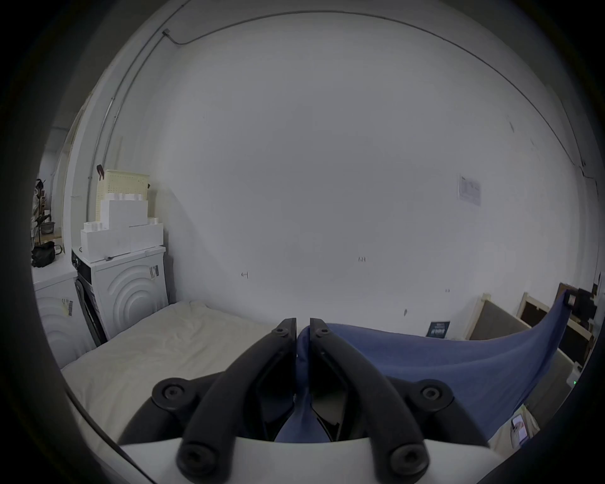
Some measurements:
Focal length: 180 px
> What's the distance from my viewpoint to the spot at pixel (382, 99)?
Estimated at 30.0 in.
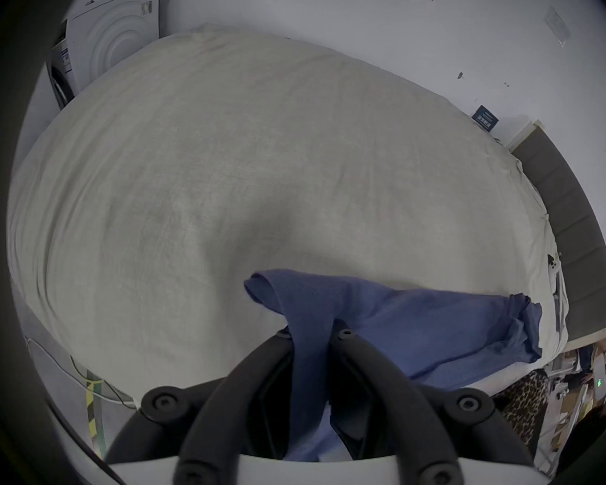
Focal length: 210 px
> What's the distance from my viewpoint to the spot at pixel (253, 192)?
Estimated at 9.7 in.
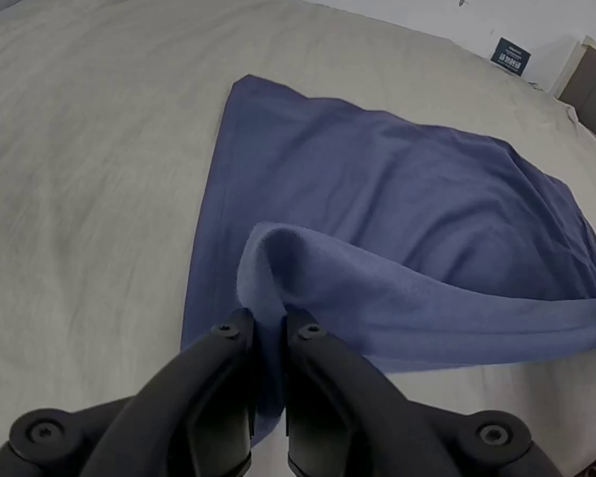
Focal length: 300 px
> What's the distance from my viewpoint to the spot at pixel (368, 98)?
Estimated at 16.7 in.
